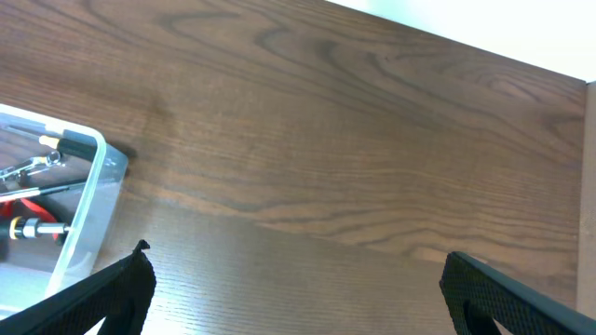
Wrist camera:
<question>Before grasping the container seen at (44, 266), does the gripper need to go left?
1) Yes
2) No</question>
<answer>1</answer>
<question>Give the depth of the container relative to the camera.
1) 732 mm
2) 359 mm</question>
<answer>2</answer>
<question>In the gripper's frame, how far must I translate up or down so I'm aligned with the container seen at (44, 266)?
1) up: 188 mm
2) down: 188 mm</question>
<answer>2</answer>
